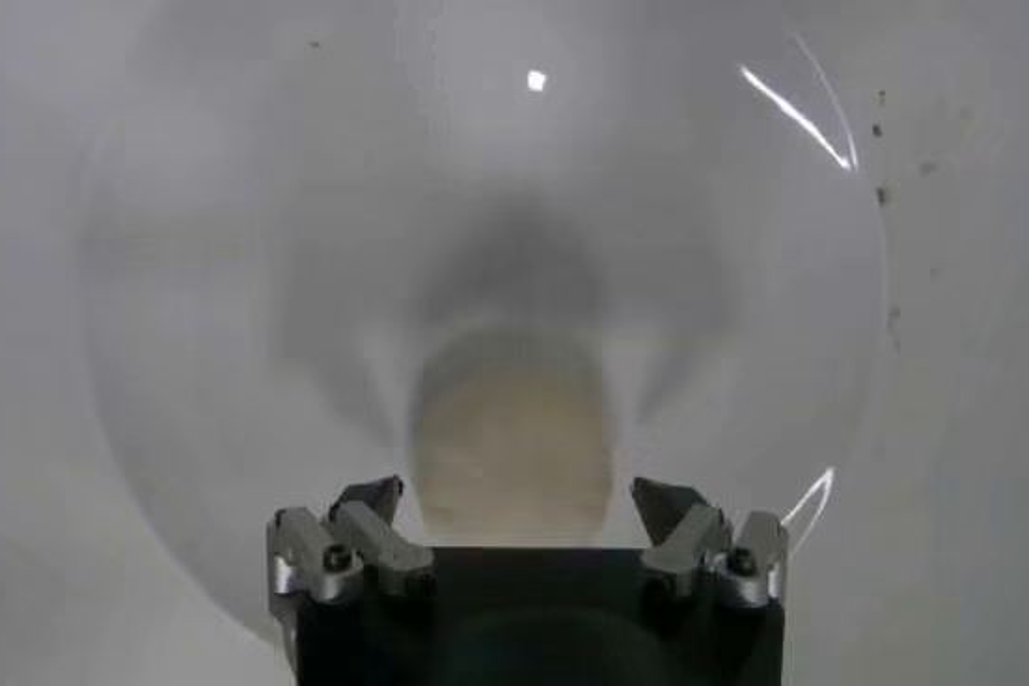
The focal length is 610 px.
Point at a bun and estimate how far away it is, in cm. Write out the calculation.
Pixel: (511, 429)
Edges: (411, 436), (608, 436)
Size in the image = 608 - 411 = 197 px
True size ≈ 8.4 cm
Depth = focal length × true size / size in the image = 610 × 8.4 / 197 = 26.0 cm
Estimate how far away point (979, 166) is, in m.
0.289
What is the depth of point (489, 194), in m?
0.253
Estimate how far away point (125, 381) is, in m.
0.231
